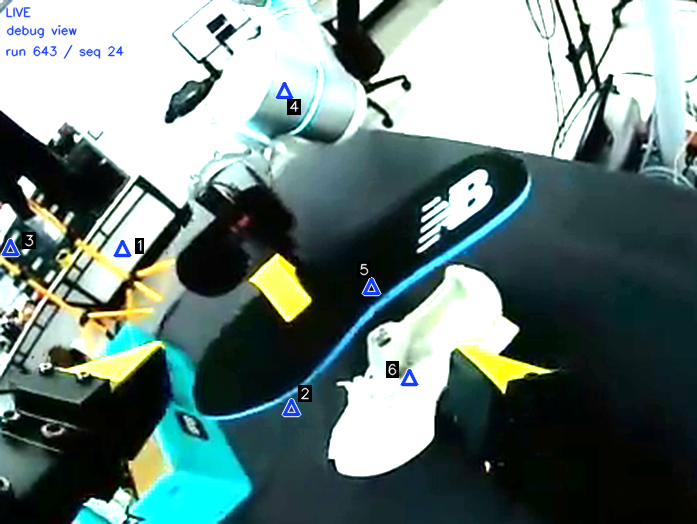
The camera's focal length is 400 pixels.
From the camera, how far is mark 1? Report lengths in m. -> 2.96 m
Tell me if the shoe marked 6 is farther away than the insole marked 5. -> yes
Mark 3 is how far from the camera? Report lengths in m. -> 2.00 m
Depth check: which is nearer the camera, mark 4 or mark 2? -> mark 4
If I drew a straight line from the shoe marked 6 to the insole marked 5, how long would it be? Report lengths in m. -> 0.20 m
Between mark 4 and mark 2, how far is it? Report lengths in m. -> 0.46 m
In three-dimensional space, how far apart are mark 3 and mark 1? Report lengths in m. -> 1.05 m
